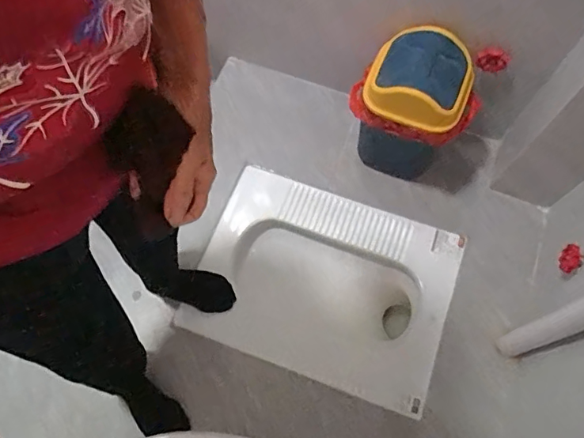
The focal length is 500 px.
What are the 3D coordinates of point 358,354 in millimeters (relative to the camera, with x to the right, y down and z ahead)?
(154, 316, 1164)

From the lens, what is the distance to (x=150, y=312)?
1142 mm

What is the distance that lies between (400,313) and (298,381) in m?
0.306

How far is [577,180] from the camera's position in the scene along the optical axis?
1052 millimetres

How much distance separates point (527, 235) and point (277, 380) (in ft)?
2.223

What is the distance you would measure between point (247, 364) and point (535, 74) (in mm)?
881

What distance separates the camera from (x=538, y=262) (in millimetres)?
1143

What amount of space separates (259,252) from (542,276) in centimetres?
66.1

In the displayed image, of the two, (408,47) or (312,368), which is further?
(312,368)

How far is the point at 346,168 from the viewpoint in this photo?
1.275 metres

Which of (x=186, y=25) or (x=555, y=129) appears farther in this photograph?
(x=555, y=129)

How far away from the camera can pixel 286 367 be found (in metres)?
1.127

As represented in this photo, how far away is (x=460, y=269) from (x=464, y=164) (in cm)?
26.7

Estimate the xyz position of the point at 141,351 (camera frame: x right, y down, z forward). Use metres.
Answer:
(-0.312, 0.274, 1.036)

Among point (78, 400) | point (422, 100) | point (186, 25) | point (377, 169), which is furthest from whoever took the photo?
point (377, 169)

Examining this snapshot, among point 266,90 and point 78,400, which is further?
point 266,90

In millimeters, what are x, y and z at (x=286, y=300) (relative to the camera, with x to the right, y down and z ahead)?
(-14, 197, 1216)

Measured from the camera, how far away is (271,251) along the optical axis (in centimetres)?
126.8

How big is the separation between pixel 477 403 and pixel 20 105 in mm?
1070

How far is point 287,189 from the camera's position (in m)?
1.253

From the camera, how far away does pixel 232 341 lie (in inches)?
44.78

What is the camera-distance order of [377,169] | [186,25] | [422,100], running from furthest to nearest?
1. [377,169]
2. [422,100]
3. [186,25]

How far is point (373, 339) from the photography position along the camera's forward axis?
1.198 meters
